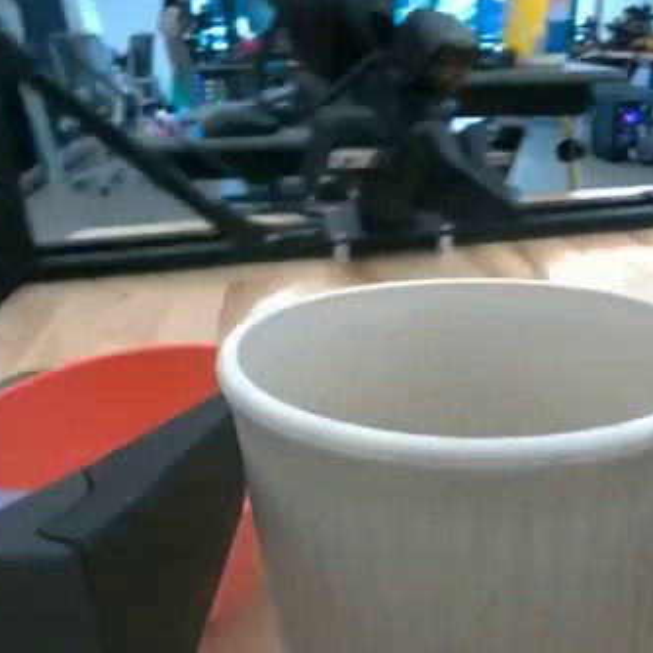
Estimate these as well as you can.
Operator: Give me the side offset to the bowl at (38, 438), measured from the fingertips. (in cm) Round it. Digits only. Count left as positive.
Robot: 17
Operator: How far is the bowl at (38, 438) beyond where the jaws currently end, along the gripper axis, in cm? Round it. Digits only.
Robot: 14
